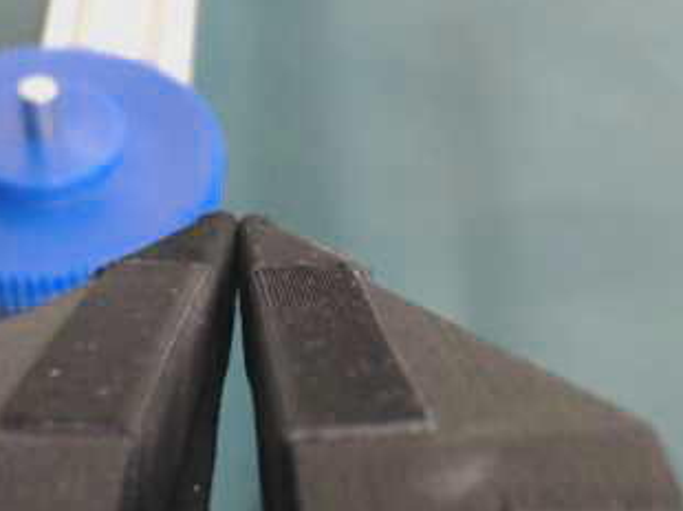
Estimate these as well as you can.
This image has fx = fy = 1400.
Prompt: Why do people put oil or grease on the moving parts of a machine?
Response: It reduces friction and wear so the parts move smoothly.

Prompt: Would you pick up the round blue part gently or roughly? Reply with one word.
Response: Gently

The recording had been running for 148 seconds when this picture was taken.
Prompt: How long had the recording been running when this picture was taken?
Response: 148 seconds

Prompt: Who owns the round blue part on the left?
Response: I can't tell who owns it from a photo.

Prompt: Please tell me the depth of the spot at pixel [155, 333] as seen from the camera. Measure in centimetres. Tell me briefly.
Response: The camera is 11.8 centimeters from the spot at pixel [155, 333].

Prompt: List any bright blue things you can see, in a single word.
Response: Gear

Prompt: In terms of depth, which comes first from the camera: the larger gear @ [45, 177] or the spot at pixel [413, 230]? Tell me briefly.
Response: the larger gear @ [45, 177]

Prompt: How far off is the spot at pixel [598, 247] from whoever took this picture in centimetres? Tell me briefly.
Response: 53.5 centimeters from the camera.

